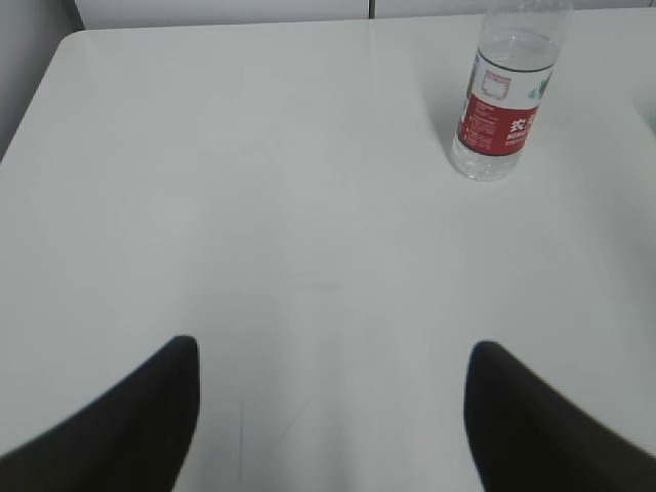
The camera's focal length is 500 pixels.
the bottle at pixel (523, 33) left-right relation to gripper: right
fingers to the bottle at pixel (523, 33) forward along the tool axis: 29.9 cm
